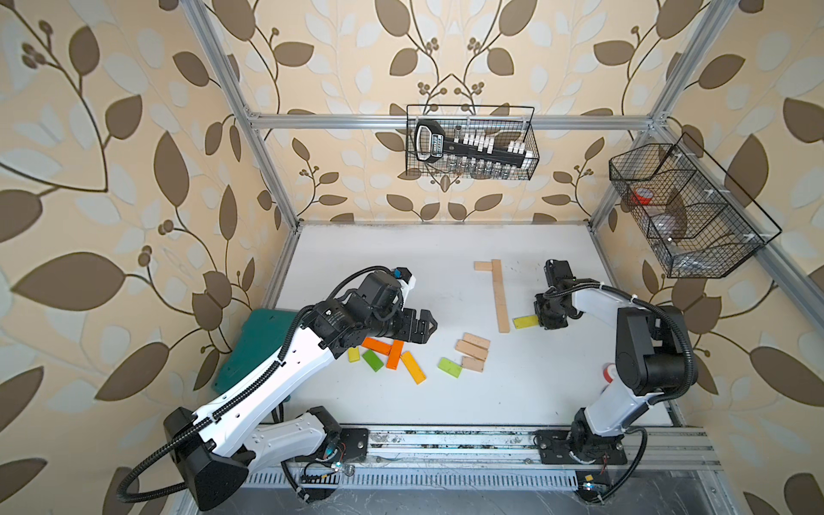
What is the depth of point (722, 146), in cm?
73.8
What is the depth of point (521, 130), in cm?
93.6
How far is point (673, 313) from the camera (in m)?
0.502
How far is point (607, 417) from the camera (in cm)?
59.3
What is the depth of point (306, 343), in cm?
46.9
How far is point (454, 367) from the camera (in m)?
0.870
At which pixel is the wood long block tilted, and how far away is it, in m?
(497, 277), 1.063 m
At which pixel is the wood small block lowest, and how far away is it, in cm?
(469, 363), 87.8 cm
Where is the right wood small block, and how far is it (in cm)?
(480, 266), 109.2 cm
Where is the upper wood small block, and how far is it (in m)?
(479, 340), 0.914 m
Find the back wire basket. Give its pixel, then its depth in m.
(465, 142), 0.847 m
